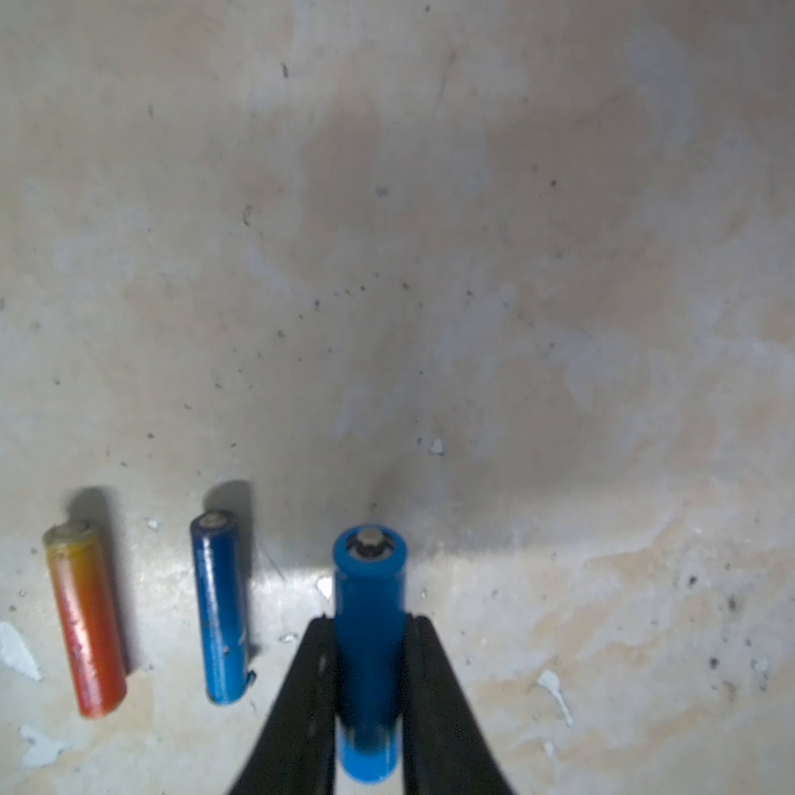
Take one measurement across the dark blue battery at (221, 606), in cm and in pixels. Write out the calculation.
True span: about 4.4 cm
Edges: (212, 510), (231, 703)
Span in pixels = sqrt((231 - 212)^2 + (703 - 510)^2) = 194 px
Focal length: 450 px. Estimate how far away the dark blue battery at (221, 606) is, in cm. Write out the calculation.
Distance = focal length * true span / span in pixels = 450 * 4.4 / 194 = 10.2 cm
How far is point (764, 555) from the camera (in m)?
0.125
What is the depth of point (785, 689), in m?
0.136
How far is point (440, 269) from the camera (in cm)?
10.0
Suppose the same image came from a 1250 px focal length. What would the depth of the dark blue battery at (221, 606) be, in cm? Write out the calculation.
Distance = focal length * true span / span in pixels = 1250 * 4.4 / 194 = 28.4 cm
